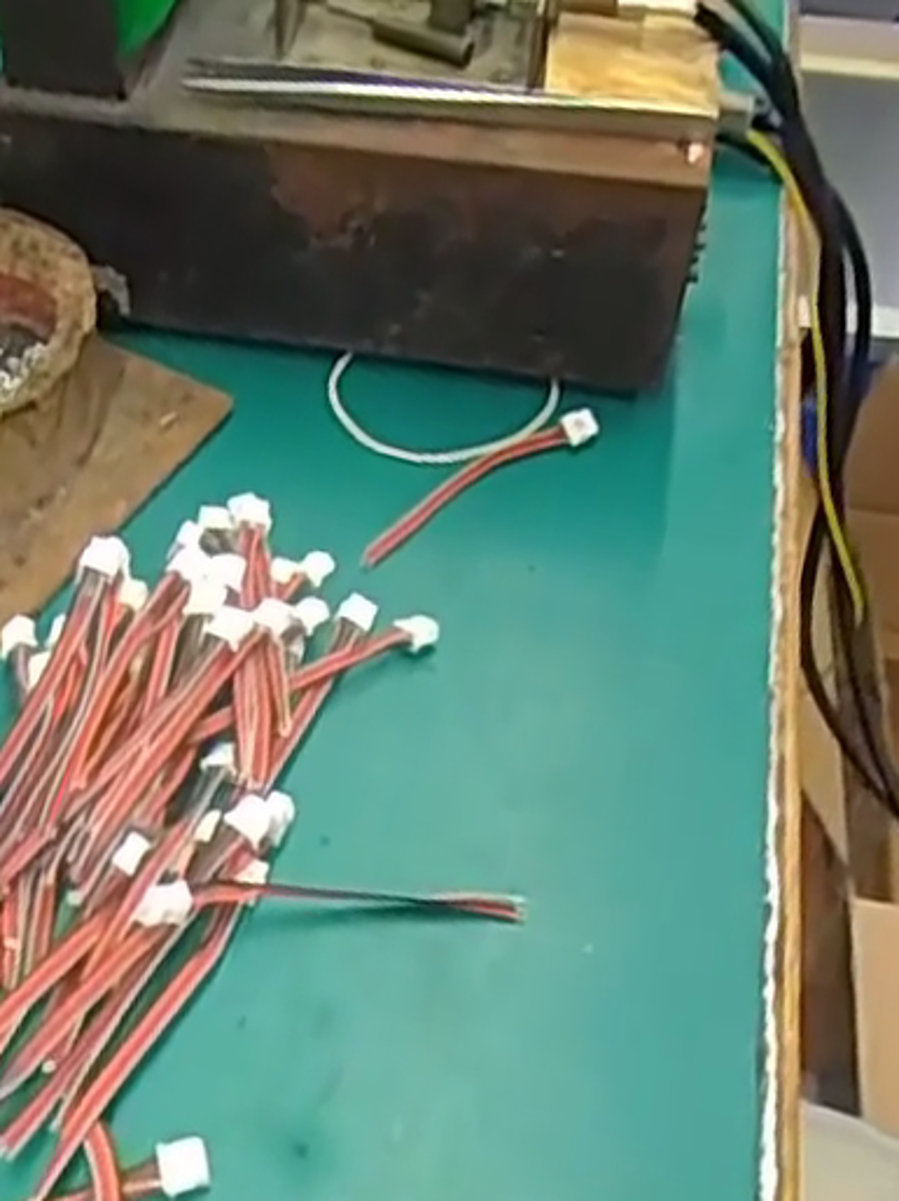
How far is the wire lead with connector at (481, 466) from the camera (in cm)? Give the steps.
Edges: (363, 551), (597, 420)
Real size: about 6.6 cm
Size in pixels = sqrt((597 - 363)^2 + (551 - 420)^2) = 268 px
Focal length: about 1480 px
Depth = focal length * real size / size in pixels = 1480 * 6.6 / 268 = 36.4 cm
